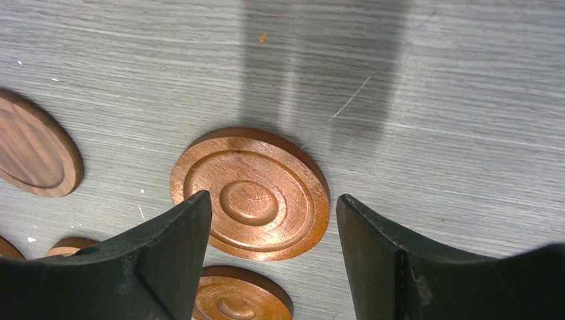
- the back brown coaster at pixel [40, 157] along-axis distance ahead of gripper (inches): 2.2
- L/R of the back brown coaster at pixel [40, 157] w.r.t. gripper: left
